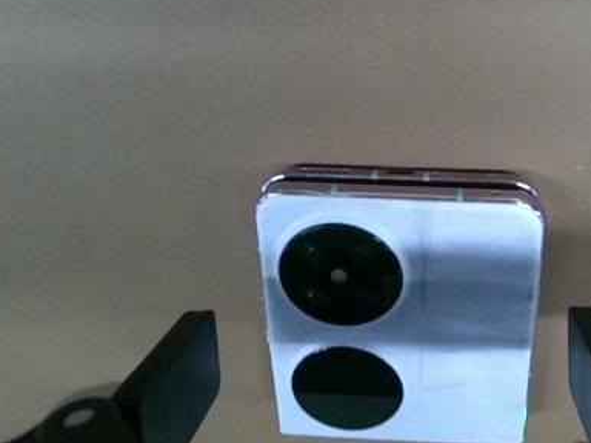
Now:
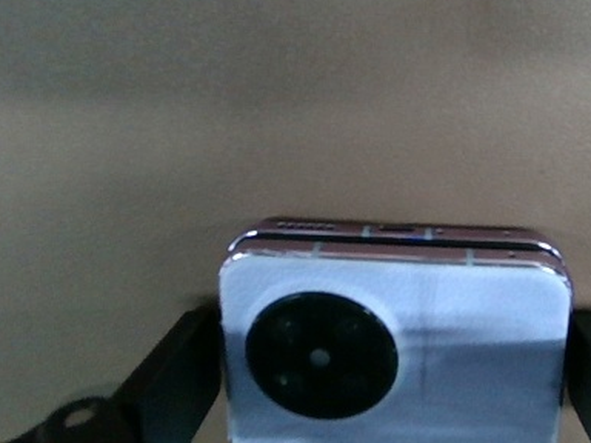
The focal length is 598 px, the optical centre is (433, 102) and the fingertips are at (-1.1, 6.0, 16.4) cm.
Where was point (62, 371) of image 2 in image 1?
[127, 280]
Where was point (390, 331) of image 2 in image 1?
[395, 254]
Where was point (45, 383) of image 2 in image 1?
[114, 289]
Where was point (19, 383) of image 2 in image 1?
[92, 288]
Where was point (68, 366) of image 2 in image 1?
[132, 277]
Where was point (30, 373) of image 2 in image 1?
[98, 280]
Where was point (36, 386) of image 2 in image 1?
[107, 290]
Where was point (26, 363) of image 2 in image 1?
[95, 273]
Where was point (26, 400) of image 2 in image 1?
[97, 302]
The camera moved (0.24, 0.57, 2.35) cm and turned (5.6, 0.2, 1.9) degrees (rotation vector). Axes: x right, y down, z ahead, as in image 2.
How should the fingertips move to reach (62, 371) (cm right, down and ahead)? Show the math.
Same point in image 1: (127, 280)
Lens distortion: small
Without the rotation = (127, 280) rotated by (-5.6, -0.2, -1.9) degrees = (121, 357)
Parallax in x = 121 − 62 = 59 px
Pixels from centre = 121 − 433 = -312 px
Depth = (focal length × move right − pixels from centre × move ahead) ÷ parallax = (598 × 0.24 − (-312) × 2.35) ÷ 59 = (143.52 − (-733.2)) ÷ 59 = 876.72 ÷ 59 = 14.9 cm
Right of the camera ≈ -9.4 cm
Down from the camera ≈ 6.8 cm
From the fingertips = (right, down, depth) − fingertips = (-9.4, 6.8, 14.9) − (-1.1, 6.0, 16.4) = (-8.3, 0.8, -1.5) cm
Is that point where the fingertips would close? no
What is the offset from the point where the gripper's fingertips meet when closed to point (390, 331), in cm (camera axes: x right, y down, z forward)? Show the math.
Same point in image 1: (395, 254)
Lens distortion: small, but the point shifts too little to triangulate reliably
Depth by eye ≈ 11.9 cm
Right of the camera = (x − centre x) × depth ÷ focal length = (390 − 433) × 11.9 ÷ 598 = -0.9 cm
Down from the camera = (y − centre y) × depth ÷ focal length = (331 − 102) × 11.9 ÷ 598 = 4.6 cm
From the fingertips = (right, down, depth) − fingertips = (-0.9, 4.6, 11.9) − (-1.1, 6.0, 16.4) = (0.2, -1.4, -4.5) cm
Is that point where the fingertips would close? no
